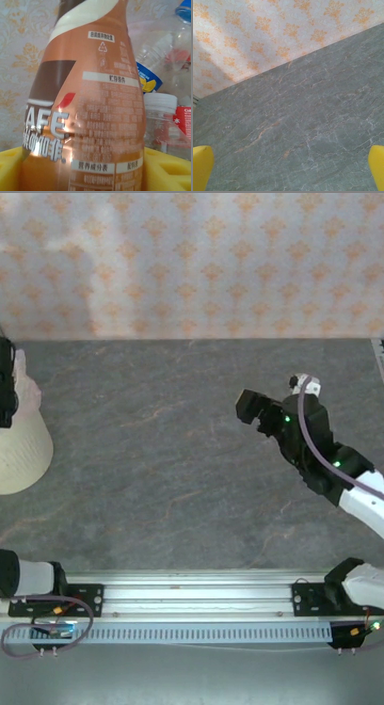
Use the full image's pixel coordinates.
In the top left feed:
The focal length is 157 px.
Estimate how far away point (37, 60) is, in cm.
21.7
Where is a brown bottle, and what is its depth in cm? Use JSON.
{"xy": [89, 95], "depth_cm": 6.2}
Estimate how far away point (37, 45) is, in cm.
19.8
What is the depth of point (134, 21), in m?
0.204
